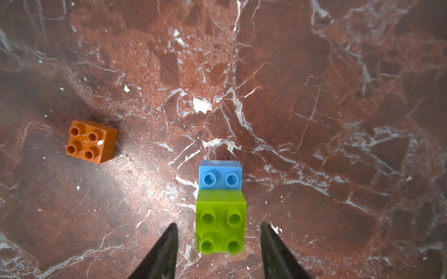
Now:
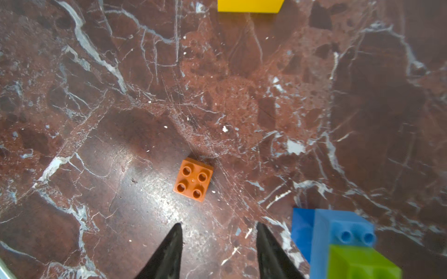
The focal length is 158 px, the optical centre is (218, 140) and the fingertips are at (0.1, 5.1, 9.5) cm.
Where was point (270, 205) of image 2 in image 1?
[180, 165]
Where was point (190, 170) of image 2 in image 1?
[79, 130]
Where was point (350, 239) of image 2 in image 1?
[214, 182]
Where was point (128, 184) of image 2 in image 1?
[29, 152]
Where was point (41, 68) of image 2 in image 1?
out of view
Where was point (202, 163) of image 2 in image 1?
[104, 126]
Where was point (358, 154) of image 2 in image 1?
[265, 110]
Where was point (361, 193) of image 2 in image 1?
[270, 148]
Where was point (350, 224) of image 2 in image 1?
[213, 168]
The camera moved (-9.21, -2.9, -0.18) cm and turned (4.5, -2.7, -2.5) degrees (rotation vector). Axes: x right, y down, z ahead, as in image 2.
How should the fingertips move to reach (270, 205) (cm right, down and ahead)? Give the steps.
Same point in image 1: (180, 165)
Lens distortion: small
Without the rotation = (180, 165) rotated by (-4.5, 2.7, 2.5) degrees = (186, 176)
Shift in x = 186 - 270 = -84 px
Pixels from centre = 186 - 218 = -32 px
Depth = (focal length * move right - pixels from centre * move ahead) / shift = (158 * (-9.21) - (-32) * (-0.18)) / (-84) = (-1455.18 - 5.76) / (-84) = -1460.94 / (-84) = 17.4 cm
Right of the camera: about 5.8 cm
Down from the camera: about 6.7 cm
From the fingertips = (right, down, depth) - fingertips = (5.8, 6.7, 17.4) - (0.1, 5.1, 9.5) = (5.7, 1.6, 7.9) cm
Is that point where the fingertips would close? no
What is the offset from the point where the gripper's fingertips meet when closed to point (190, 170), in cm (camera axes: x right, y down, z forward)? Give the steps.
Same point in image 1: (79, 130)
Lens distortion: small
Without the rotation = (79, 130) rotated by (-4.5, 2.7, 2.5) degrees = (92, 137)
Shift in x = 92 - 190 = -98 px
Pixels from centre = 92 - 218 = -126 px
Depth = (focal length * move right - pixels from centre * move ahead) / shift = (158 * (-9.21) - (-126) * (-0.18)) / (-98) = (-1455.18 - 22.68) / (-98) = -1477.86 / (-98) = 15.1 cm
Right of the camera: about -2.6 cm
Down from the camera: about 2.7 cm
From the fingertips = (right, down, depth) - fingertips = (-2.6, 2.7, 15.1) - (0.1, 5.1, 9.5) = (-2.7, -2.4, 5.6) cm
Is that point where the fingertips would close? no
